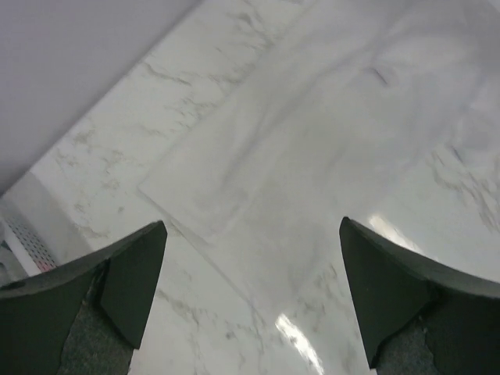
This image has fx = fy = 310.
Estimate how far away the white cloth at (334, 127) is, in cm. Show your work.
Real size ≈ 27.4 cm
Edges: (264, 58), (392, 185)
Apparent size = √((392 − 264)² + (185 − 58)²) = 180 px
Distance from the camera = focal length × real size / apparent size = 310 × 27.4 / 180 = 47.2 cm
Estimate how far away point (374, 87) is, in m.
0.46
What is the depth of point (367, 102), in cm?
45.2
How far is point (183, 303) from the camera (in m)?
0.43
